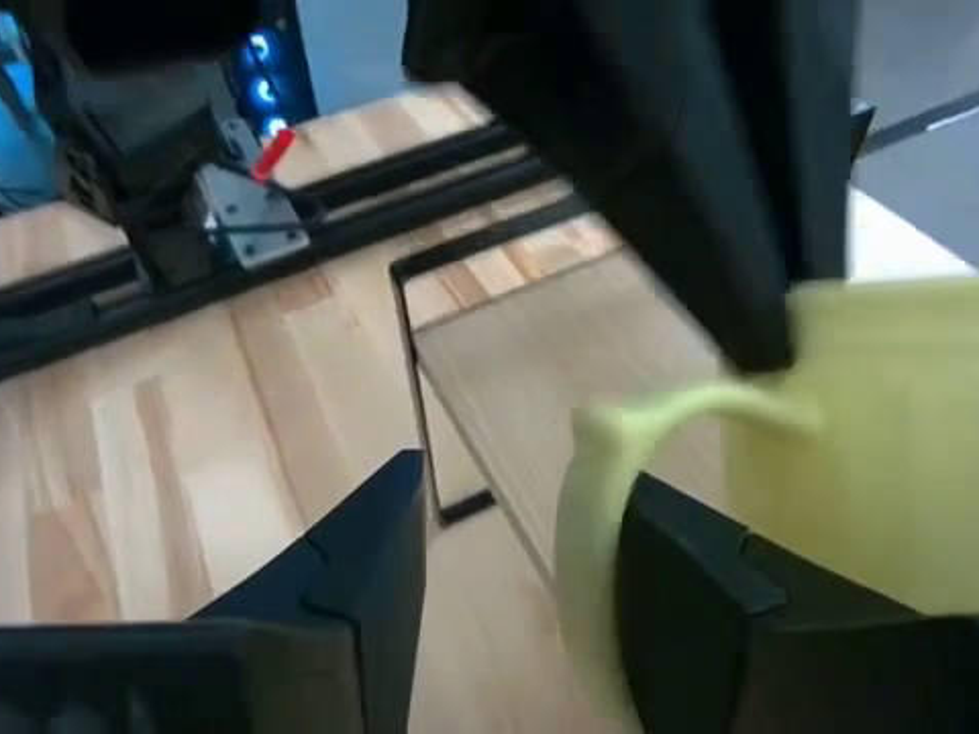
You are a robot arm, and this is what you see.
### How far is the mug at pixel (918, 447) from where the fingertips are?
Around 5.6 centimetres, I'd say.

### how much the gripper must go left-right, up-down and front-back for touching the handle at pixel (619, 431)?
That's 1.2 centimetres right, 1.5 centimetres up and 1.5 centimetres back.

